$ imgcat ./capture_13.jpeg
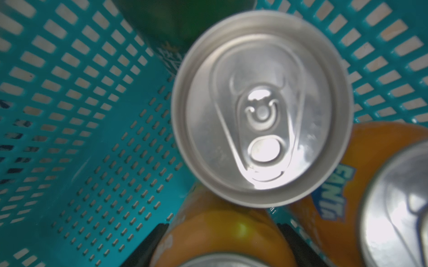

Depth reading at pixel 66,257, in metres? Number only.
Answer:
0.159
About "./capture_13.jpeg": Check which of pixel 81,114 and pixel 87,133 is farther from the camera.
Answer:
pixel 87,133
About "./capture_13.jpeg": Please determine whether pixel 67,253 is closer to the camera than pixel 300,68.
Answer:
No
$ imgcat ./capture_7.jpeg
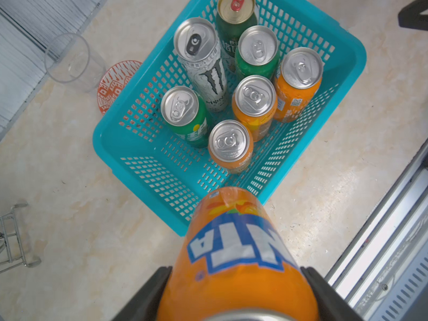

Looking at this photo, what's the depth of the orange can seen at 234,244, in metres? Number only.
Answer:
0.070
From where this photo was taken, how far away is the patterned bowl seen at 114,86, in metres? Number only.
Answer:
0.367
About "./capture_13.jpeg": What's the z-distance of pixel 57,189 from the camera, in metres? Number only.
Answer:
0.154
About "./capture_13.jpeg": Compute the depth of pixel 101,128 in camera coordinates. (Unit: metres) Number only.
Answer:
0.151
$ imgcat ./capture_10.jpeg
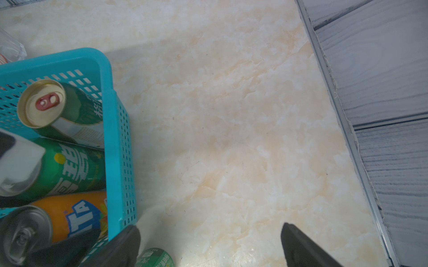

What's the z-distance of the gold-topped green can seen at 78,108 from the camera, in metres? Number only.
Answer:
0.173
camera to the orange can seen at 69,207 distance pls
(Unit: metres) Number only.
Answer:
0.162
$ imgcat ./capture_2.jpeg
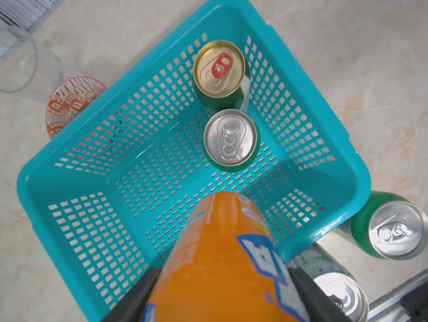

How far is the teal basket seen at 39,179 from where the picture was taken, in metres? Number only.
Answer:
0.237
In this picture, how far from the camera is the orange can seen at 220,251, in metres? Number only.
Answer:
0.068
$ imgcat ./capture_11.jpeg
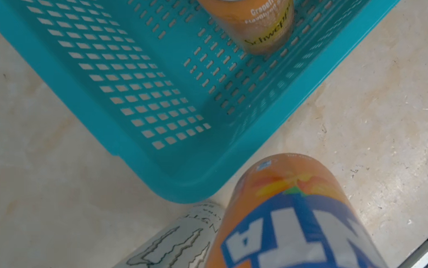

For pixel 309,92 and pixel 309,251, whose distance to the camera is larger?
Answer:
pixel 309,92
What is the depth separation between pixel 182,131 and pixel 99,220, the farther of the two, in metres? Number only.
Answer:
0.095
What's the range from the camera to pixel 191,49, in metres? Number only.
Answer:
0.290
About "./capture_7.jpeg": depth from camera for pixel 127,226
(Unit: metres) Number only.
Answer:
0.374
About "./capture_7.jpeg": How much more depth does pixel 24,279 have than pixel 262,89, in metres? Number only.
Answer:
0.160
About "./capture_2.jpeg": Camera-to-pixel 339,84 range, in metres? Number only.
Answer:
0.279
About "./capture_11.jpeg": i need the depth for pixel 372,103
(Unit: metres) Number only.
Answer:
0.240
